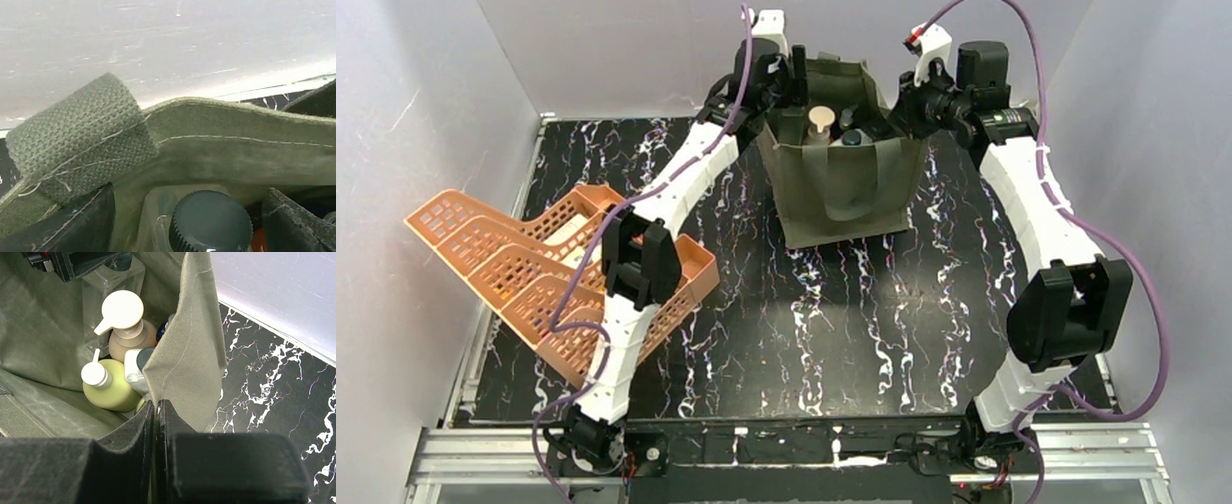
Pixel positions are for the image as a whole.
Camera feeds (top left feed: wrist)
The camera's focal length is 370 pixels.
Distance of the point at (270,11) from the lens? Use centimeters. Roughly 35.0 cm
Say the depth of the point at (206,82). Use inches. Roughly 16.8 in
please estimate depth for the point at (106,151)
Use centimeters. Roughly 12.1 cm
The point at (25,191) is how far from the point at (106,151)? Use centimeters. Roughly 2.9 cm
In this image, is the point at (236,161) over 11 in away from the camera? Nope
